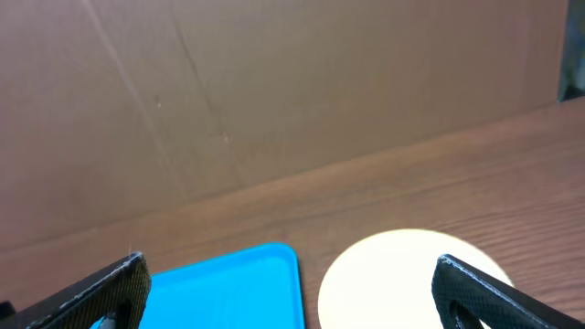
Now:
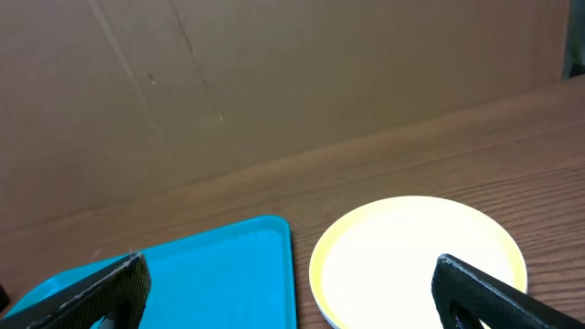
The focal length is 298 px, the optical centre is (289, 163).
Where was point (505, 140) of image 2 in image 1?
[502, 167]
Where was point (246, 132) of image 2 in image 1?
[250, 152]
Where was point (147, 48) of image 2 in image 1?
[152, 73]
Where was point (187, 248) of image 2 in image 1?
[196, 274]
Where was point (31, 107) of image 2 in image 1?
[38, 129]
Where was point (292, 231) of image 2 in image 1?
[299, 260]
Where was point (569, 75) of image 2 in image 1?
[563, 97]
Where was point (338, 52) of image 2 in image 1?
[340, 76]
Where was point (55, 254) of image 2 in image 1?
[64, 275]
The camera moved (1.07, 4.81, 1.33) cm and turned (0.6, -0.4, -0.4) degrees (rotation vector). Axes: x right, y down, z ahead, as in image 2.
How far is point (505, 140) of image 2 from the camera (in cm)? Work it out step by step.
In image 1: (502, 167)
Lens distortion: small
Corrected for the turn = (502, 167) rotated by (-0.6, 0.4, 0.4) degrees = (505, 172)
Shift in y = 172 - 140 = 32 px
Pixels from centre = 172 - 163 = 9 px
Depth = (focal length · move down - pixels from centre · move ahead) / shift = (298 · 4.81 - 9 · 1.33) / 32 = (1433.38 - 11.97) / 32 = 1421.41 / 32 = 44.4 cm
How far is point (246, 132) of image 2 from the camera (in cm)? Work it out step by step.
In image 1: (250, 152)
Lens distortion: small
Corrected for the turn = (250, 152) rotated by (-0.6, 0.4, 0.4) degrees = (252, 155)
Shift in y = 155 - 132 = 23 px
Pixels from centre = 155 - 163 = -8 px
Depth = (focal length · move down - pixels from centre · move ahead) / shift = (298 · 4.81 - (-8) · 1.33) / 23 = (1433.38 - (-10.64)) / 23 = 1444.02 / 23 = 62.8 cm
